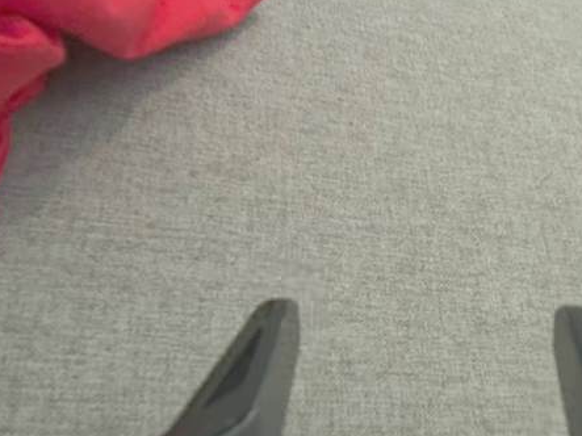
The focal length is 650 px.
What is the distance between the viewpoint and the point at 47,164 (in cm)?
15.3

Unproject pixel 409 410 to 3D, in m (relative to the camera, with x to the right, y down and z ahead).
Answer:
(0.025, 0.041, 0.131)

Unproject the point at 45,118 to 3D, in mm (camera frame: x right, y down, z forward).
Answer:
(-55, -22, 162)

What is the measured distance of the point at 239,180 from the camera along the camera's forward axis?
162mm

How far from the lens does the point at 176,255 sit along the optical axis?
0.145 meters

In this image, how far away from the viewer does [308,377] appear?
132 mm

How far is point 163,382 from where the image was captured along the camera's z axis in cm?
12.6

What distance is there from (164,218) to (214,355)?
0.035 m

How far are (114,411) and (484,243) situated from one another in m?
0.098

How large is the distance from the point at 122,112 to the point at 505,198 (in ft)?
0.335

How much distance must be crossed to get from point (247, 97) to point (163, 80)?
21mm

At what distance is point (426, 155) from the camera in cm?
18.2

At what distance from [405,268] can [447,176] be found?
0.038 meters

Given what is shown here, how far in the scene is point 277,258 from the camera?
0.149 m

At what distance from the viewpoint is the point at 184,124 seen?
17.0 centimetres

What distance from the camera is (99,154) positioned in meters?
0.158

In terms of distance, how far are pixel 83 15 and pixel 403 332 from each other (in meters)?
0.090

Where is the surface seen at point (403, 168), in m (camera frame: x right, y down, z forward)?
(0.031, -0.014, 0.176)
